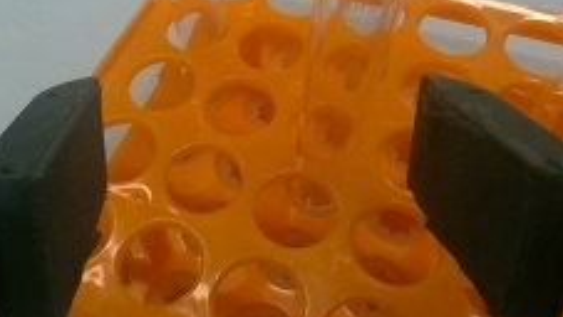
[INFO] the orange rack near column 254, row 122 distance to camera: 14 cm
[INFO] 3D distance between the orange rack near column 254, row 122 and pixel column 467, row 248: 7 cm
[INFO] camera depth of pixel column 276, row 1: 17 cm
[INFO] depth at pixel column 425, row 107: 9 cm
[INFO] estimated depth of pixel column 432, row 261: 12 cm
